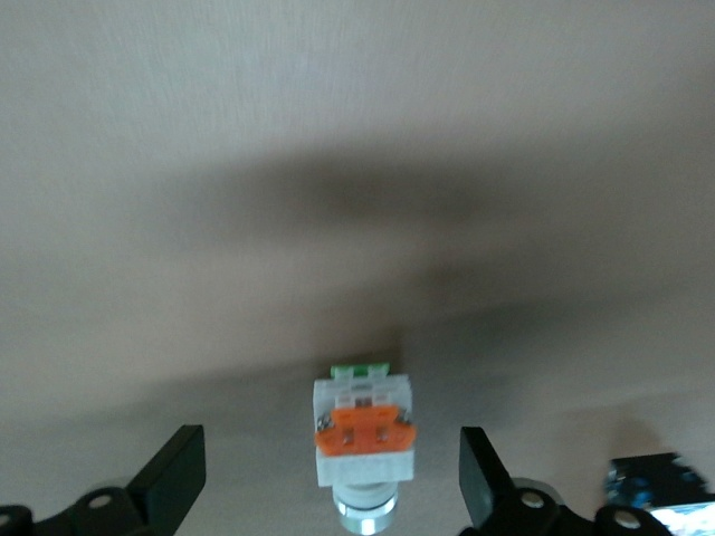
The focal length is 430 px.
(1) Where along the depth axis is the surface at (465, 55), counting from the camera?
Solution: ~14.3 centimetres
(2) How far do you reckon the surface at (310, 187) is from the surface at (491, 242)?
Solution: ~7.1 centimetres
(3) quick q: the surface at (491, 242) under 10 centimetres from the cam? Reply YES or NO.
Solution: NO
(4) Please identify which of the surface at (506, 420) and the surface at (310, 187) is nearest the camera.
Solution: The surface at (310, 187)
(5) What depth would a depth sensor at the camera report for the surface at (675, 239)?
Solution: ~17.0 centimetres
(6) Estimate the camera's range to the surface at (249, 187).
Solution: ~15.3 centimetres
